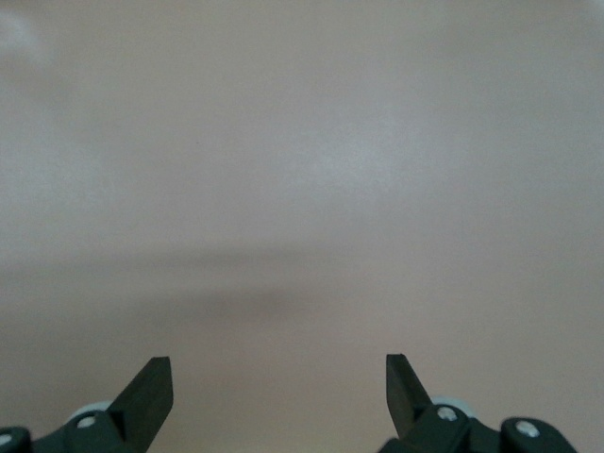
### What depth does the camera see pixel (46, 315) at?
about 26.0 inches

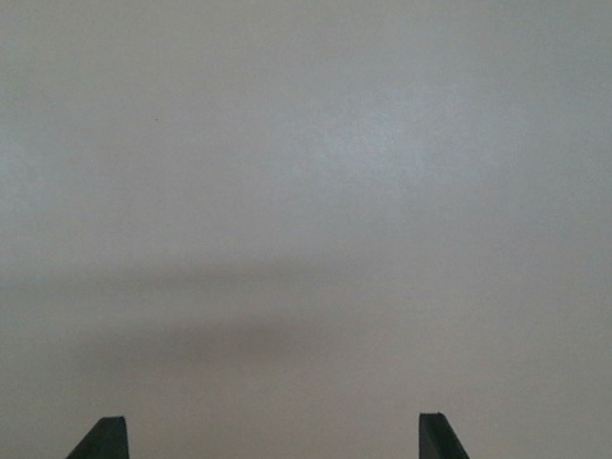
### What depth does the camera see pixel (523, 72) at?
about 24.7 inches

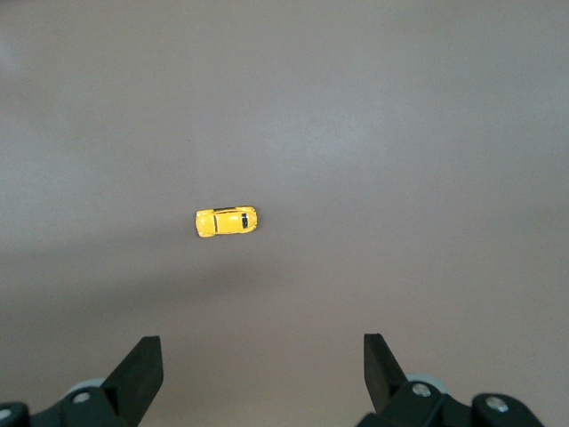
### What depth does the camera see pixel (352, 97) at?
about 23.5 inches

